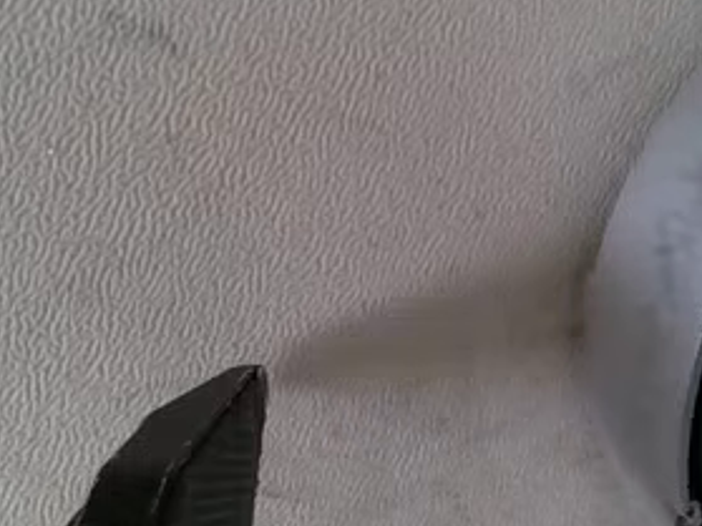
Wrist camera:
Relative to the camera, the spot at pixel (x=210, y=303) sits at a depth of 10.3 centimeters.
Looking through the camera, the spot at pixel (x=257, y=46) is about 9.3 centimeters away.
From where the picture was taken, the spot at pixel (x=305, y=388) is about 11.0 centimeters away.
Looking at the spot at pixel (x=177, y=23) and the spot at pixel (x=320, y=464), the camera sits closer to the spot at pixel (x=177, y=23).
Of the spot at pixel (x=519, y=416) and the motor housing located at (x=675, y=285), the camera is closer to the motor housing located at (x=675, y=285).
